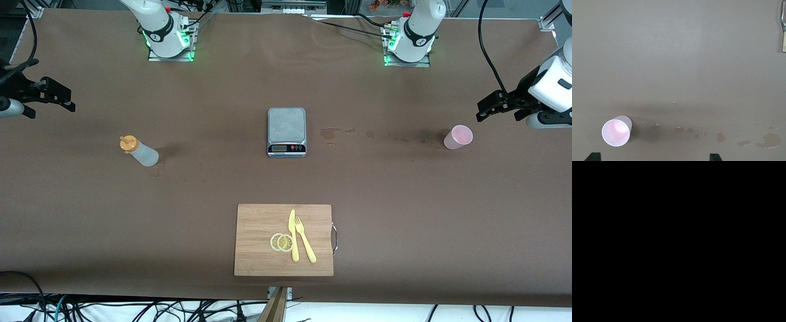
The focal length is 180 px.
**Question:** Could you tell me how far apart the spot at (x=778, y=159) and the pink cup near (x=616, y=132) really are?
**Answer:** Around 0.529 metres.

**Question:** Is the pink cup near (x=616, y=132) more than 1 metre from where the picture was taken?
**Answer:** No.

**Question:** depth of the spot at (x=694, y=59)
**Answer:** It's roughly 0.563 metres from the lens.

